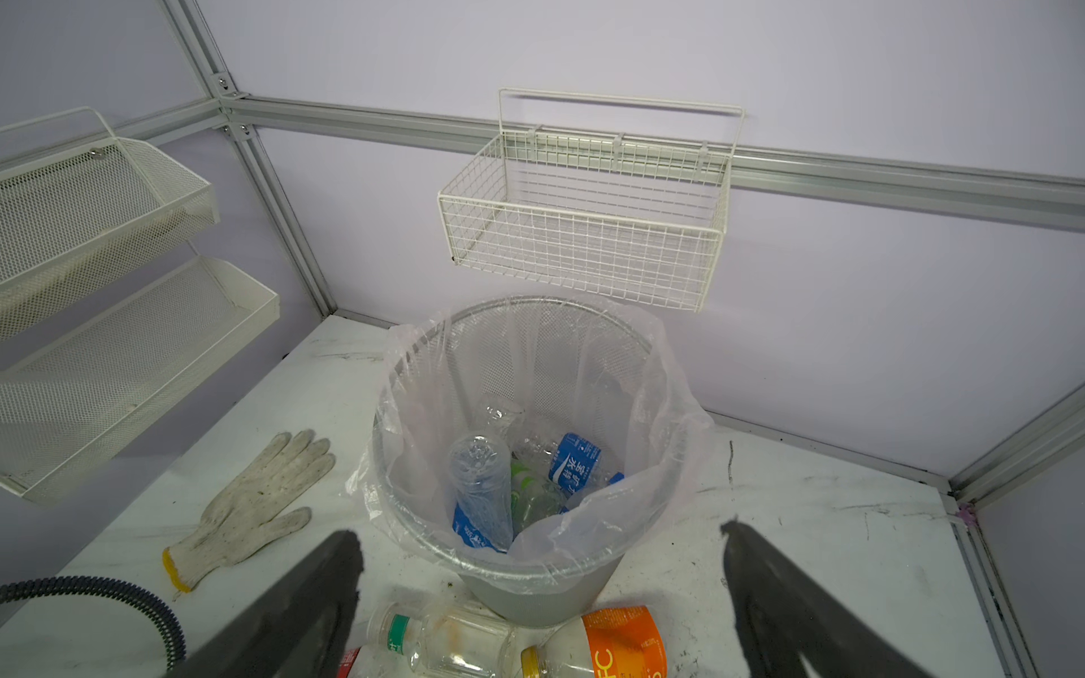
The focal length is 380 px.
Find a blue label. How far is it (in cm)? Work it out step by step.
Location: (578, 455)
Edges: (553, 455), (590, 474)
Size in pixels = √((590 − 553)² + (474 − 455)²) = 42 px
Physical size ≈ 4.7 cm
Depth = focal length × physical size ÷ size in pixels = 380 × 4.7 ÷ 42 = 42.5 cm
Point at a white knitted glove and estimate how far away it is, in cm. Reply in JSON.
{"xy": [239, 528], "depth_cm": 52.7}
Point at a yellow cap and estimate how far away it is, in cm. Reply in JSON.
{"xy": [529, 657], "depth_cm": 39.8}
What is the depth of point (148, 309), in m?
0.55
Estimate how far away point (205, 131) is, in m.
0.60
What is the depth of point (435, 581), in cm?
48.3
